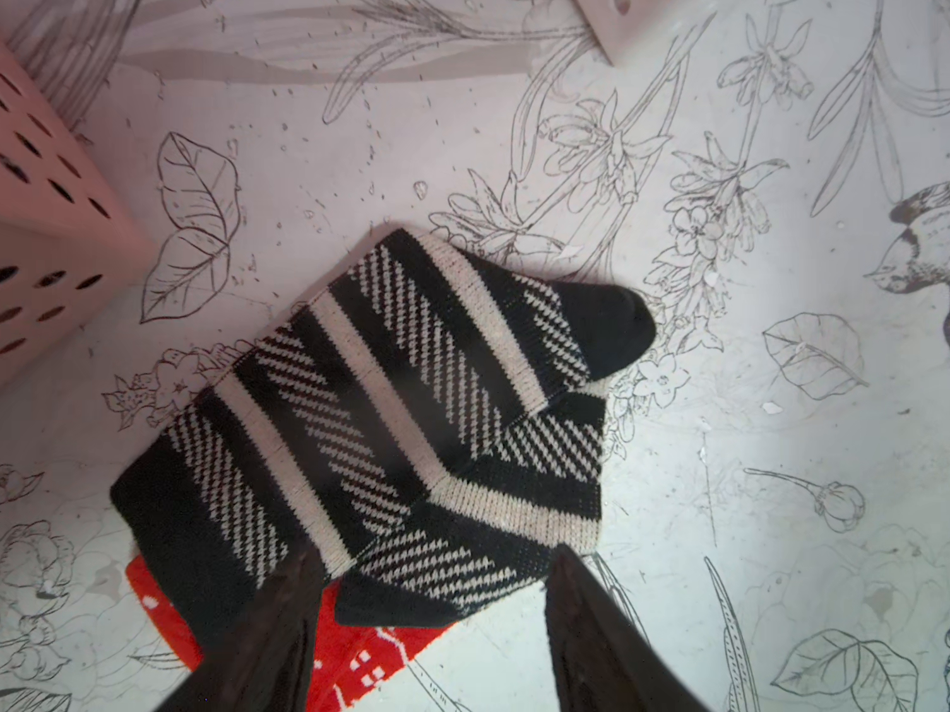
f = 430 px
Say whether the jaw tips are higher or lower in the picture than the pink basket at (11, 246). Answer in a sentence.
In the picture, the jaw tips appear lower than the pink basket at (11, 246).
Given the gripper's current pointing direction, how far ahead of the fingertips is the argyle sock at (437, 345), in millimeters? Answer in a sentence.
Moving straight along its axis, the tool tip reaches the level of the argyle sock at (437, 345) after 65 mm.
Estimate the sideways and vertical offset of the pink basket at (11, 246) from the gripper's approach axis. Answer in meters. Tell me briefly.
Go 0.095 m left and 0.060 m up.
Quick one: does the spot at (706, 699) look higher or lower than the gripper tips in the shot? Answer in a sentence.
In the shot, the spot at (706, 699) appears lower than the gripper tips.
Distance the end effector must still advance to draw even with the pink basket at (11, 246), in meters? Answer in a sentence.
The remaining forward travel before the fingers are even with the pink basket at (11, 246) is 0.030 m.
